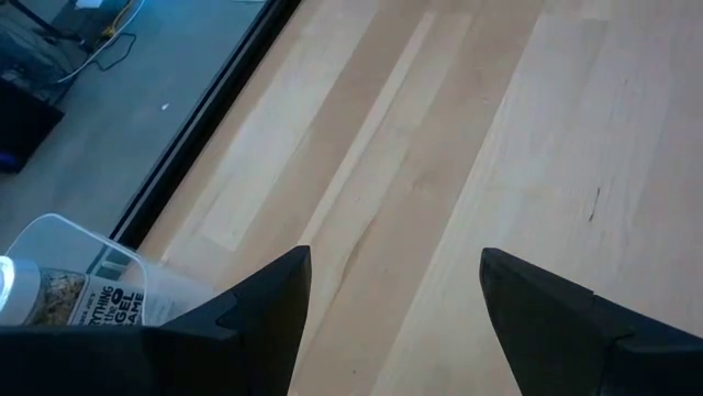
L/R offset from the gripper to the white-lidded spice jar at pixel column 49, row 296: Left: 18 cm
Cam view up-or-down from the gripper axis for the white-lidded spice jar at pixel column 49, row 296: Down
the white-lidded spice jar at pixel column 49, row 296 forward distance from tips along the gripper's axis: 7 cm
